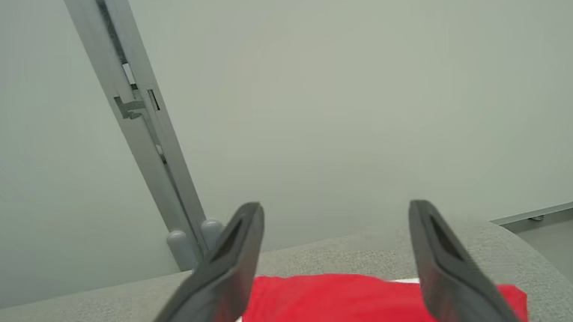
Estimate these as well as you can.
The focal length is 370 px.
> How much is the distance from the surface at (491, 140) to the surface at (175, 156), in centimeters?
My estimate is 56.0 cm.
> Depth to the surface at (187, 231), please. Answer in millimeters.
The depth is 664 mm.
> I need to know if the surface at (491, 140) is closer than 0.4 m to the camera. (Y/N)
N.
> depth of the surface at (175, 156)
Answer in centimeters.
I'd say 59.7 cm.
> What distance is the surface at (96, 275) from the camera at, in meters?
About 0.669 m from the camera.
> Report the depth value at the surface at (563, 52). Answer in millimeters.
I'd say 582 mm.
